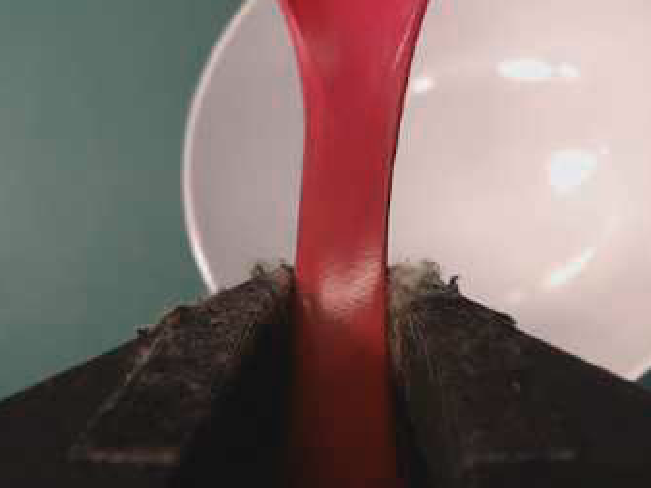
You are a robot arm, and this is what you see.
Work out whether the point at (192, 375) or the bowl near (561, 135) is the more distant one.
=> I think the bowl near (561, 135).
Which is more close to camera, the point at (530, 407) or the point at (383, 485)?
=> The point at (530, 407) is the nearer one.
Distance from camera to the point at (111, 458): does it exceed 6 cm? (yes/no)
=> Yes.
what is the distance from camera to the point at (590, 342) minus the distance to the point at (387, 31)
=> By about 18.0 cm.
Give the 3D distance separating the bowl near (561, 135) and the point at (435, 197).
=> Roughly 4.2 cm.
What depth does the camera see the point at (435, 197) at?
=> The point at (435, 197) sits about 38.7 cm away.
